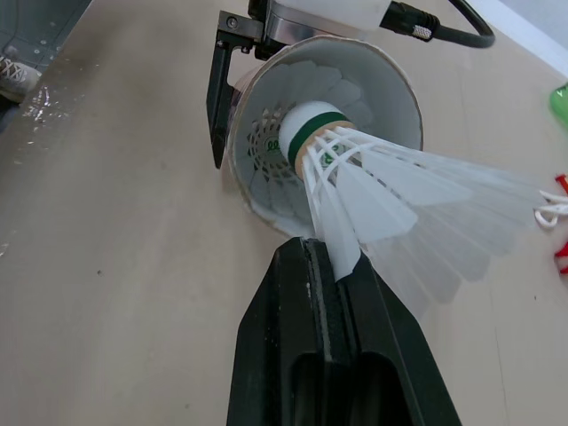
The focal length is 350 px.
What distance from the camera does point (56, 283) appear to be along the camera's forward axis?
168mm

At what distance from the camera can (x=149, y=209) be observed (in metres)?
0.20

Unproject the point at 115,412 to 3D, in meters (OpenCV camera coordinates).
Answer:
(-0.077, 0.090, 0.156)

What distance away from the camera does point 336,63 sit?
0.15m

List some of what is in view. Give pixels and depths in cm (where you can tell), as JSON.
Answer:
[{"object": "shuttlecock", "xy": [373, 178], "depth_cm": 9.5}, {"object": "tube", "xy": [390, 93]}]

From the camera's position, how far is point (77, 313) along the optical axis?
0.545 ft

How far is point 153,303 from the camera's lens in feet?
0.60

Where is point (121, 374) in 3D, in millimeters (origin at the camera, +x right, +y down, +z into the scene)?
(-78, 76, 163)

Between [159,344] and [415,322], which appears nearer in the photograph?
[415,322]

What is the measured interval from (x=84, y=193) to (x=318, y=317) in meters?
0.18

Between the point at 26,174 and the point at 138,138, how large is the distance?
2.46 inches

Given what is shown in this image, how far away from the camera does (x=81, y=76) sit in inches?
8.56

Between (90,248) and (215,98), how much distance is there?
10.2 cm

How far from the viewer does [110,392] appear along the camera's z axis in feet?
0.52

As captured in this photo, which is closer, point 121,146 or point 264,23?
point 264,23

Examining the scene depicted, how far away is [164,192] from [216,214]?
0.03 m

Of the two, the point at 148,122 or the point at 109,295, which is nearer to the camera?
the point at 109,295

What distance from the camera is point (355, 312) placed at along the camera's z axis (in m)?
0.06
